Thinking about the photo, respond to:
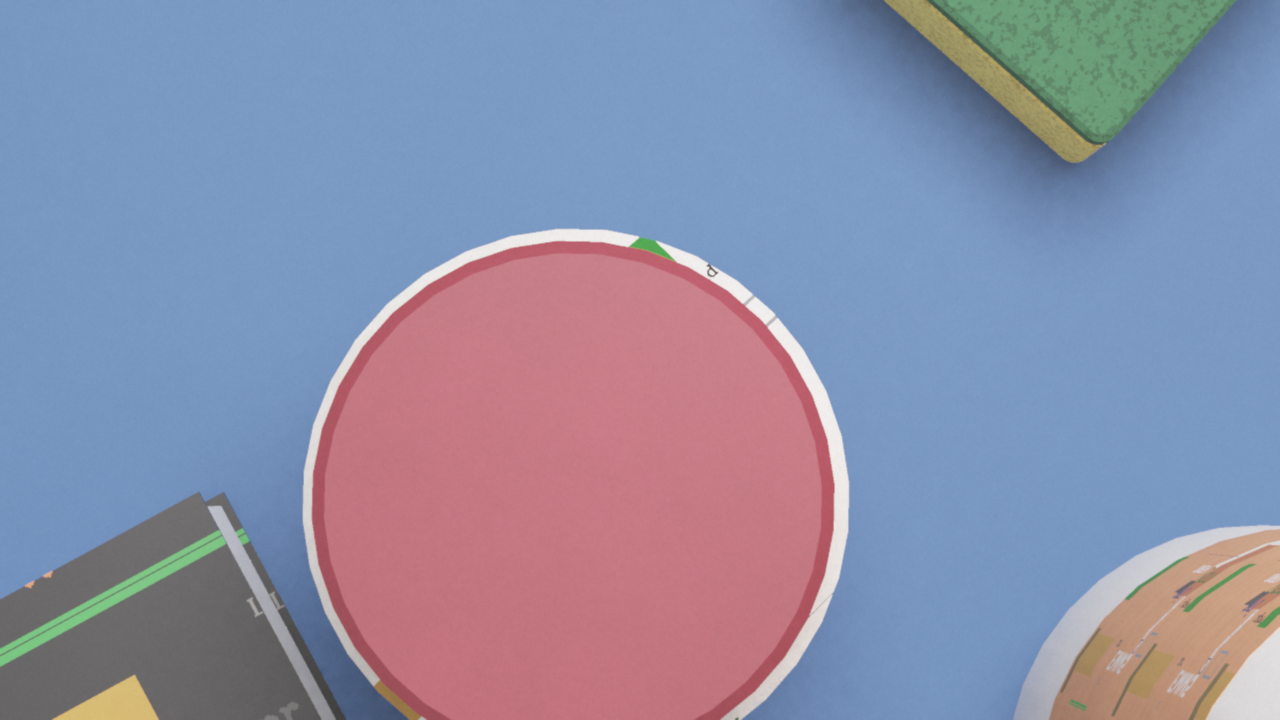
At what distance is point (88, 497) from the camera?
524 mm

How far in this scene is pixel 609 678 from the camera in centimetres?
42.1

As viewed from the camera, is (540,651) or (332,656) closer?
(540,651)

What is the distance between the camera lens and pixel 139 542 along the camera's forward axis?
493 millimetres

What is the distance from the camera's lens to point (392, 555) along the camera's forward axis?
42.2 centimetres

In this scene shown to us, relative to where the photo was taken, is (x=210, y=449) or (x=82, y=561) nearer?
(x=82, y=561)

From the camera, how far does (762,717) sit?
523 mm

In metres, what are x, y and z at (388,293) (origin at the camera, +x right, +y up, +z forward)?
(-0.044, 0.012, 0.526)

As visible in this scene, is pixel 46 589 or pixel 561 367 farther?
pixel 46 589

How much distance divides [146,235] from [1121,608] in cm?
18.2

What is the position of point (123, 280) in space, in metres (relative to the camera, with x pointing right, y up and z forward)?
(-0.091, 0.014, 0.526)

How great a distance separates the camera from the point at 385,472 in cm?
42.2

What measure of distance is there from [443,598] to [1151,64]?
157 millimetres

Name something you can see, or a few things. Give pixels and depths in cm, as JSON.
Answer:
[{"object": "jar", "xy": [575, 488], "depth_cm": 42.2}]

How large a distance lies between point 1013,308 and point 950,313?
0.44 inches

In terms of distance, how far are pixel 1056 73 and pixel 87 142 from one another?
17.0 cm

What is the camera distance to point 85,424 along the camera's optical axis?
1.722 ft

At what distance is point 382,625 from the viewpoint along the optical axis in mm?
421
